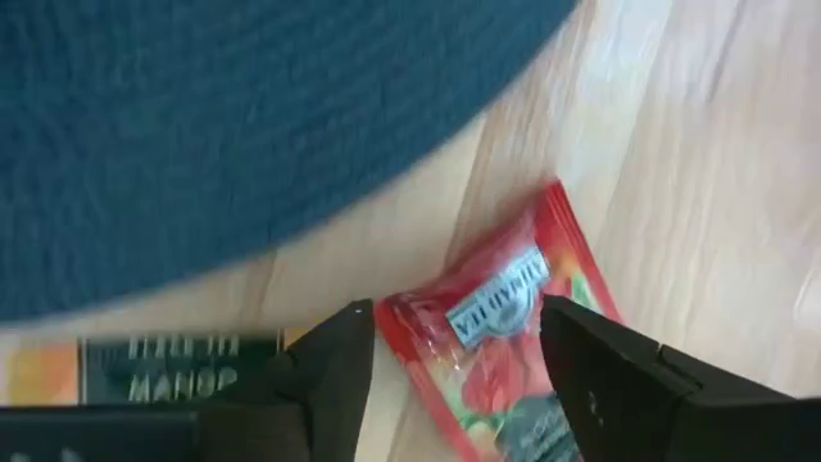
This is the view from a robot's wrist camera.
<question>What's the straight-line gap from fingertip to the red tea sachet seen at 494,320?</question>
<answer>1.3 centimeters</answer>
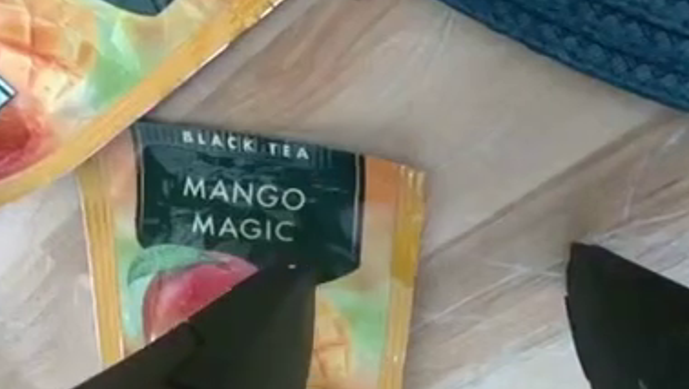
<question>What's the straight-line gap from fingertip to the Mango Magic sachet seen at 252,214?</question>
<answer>3.5 centimeters</answer>
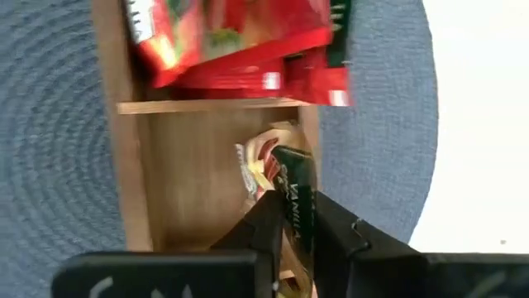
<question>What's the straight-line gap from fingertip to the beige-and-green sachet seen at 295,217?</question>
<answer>3.0 centimeters</answer>
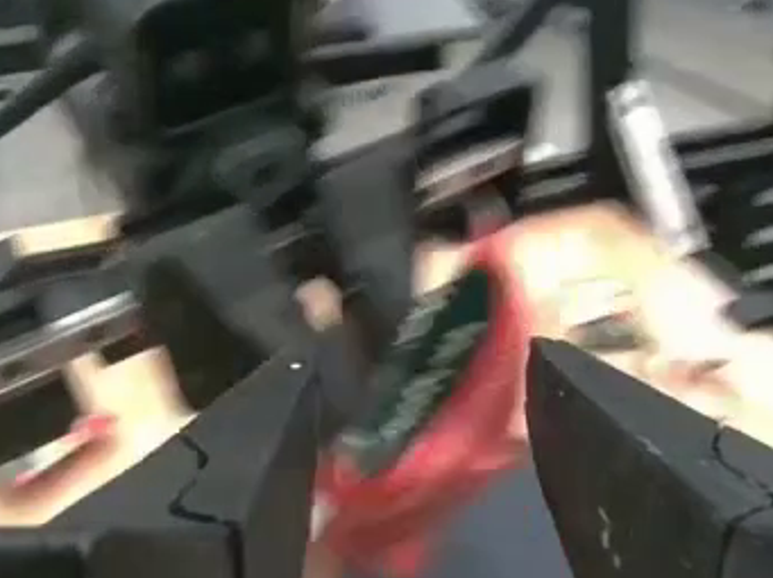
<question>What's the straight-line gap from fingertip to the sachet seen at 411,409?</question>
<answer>2.4 centimeters</answer>
